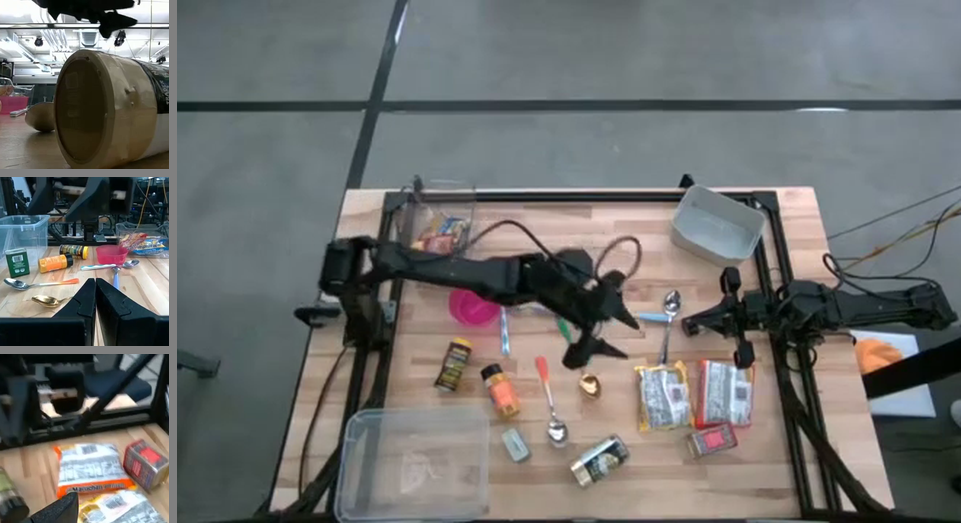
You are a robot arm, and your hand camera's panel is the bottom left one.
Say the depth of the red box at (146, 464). The red box at (146, 464) sits about 353 mm away.
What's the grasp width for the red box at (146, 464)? 93 mm, roughly.
